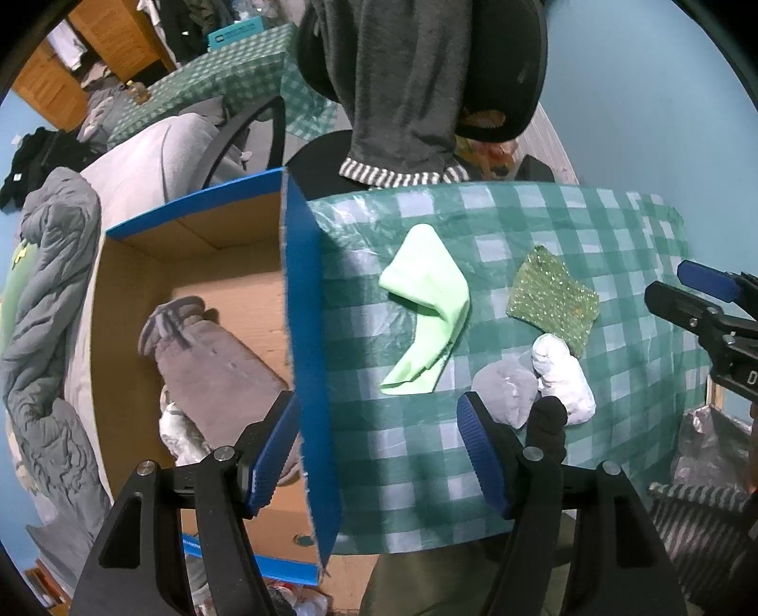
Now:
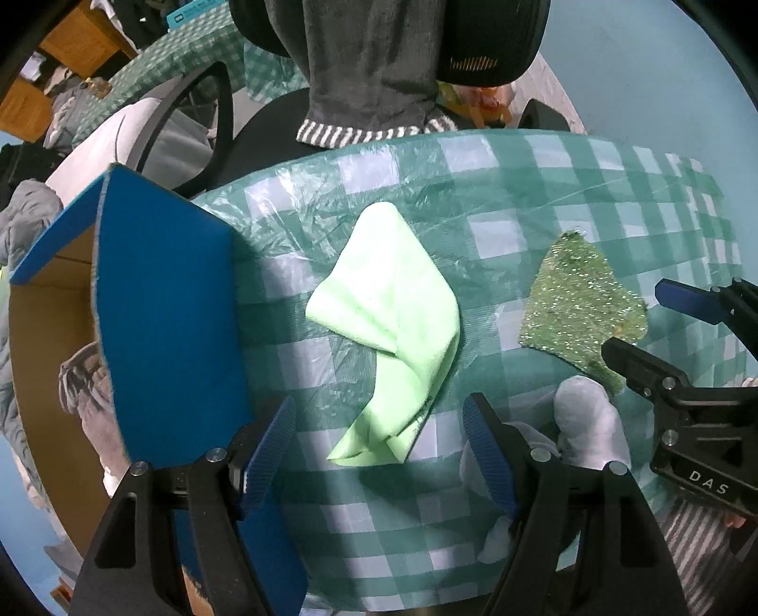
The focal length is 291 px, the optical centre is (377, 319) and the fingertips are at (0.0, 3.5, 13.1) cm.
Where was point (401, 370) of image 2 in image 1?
[434, 324]
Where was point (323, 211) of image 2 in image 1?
[386, 226]
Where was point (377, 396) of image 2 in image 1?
[416, 342]
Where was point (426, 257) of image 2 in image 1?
[450, 258]
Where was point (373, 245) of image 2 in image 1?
[419, 249]
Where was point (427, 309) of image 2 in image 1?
[451, 286]
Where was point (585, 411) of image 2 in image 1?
[554, 358]
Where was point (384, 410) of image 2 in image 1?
[421, 350]
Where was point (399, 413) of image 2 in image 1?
[431, 351]
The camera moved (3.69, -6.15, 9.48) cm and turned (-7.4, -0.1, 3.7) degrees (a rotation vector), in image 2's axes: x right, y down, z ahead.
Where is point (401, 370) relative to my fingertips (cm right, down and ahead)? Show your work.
In image 1: (434, 324)
Lens distortion: small
Corrected for the turn = (434, 324) rotated by (7.4, 0.1, -3.7) degrees = (434, 283)
Shift in y = 283 − 370 = -87 px
Pixels from centre = 283 − 319 = -36 px
Depth = (focal length × move down − pixels from centre × move ahead) ÷ shift = (291 × (-6.15) − (-36) × 9.48) ÷ (-87) = (-1789.65 − (-341.28)) ÷ (-87) = -1448.37 ÷ (-87) = 16.6 cm
Right of the camera = (x − centre x) × depth ÷ focal length = (401 − 377) × 16.6 ÷ 291 = 1.4 cm
Down from the camera = (y − centre y) × depth ÷ focal length = (370 − 319) × 16.6 ÷ 291 = 2.9 cm
Offset = (right, down, depth) − fingertips = (1.4, 2.9, 16.6) − (0.0, 3.5, 13.1) = (1.4, -0.6, 3.5) cm
Between the fingers? no
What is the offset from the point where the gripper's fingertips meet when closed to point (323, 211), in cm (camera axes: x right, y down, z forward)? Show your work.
In image 1: (386, 226)
Lens distortion: too large to triangulate
Depth by eye ≈ 17.3 cm
Right of the camera ≈ -3.4 cm
Down from the camera ≈ -6.9 cm
Offset = (right, down, depth) − fingertips = (-3.4, -6.9, 17.3) − (0.0, 3.5, 13.1) = (-3.4, -10.4, 4.2) cm
Between the fingers? no
